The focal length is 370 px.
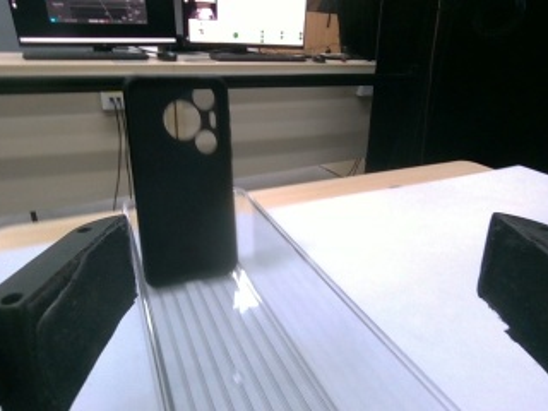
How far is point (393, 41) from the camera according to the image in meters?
1.346

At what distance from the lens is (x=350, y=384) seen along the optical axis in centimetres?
23.0

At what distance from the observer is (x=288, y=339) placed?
10.19 inches

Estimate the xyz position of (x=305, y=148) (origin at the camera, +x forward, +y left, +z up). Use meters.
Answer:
(1.824, -0.154, 0.281)

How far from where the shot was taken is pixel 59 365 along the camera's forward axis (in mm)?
65

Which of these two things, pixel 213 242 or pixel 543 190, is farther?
pixel 543 190

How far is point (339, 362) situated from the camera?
24.5 cm

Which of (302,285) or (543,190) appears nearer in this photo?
(302,285)

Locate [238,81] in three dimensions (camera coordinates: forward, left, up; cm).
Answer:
(111.1, 10.6, 37.2)

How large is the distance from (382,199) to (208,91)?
29.9 centimetres

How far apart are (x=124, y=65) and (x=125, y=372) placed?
1.272 meters

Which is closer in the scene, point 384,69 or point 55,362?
point 55,362

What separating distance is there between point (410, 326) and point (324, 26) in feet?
6.889

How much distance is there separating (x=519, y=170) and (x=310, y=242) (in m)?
0.446

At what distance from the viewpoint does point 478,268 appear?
0.355 meters

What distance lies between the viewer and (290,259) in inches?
13.96

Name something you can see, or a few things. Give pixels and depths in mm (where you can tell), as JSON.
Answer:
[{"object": "clear ribbed plastic tray", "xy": [249, 341]}, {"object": "black phone case", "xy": [182, 180], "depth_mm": 291}, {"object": "desk", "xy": [161, 69]}]

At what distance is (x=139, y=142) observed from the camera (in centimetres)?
27.2
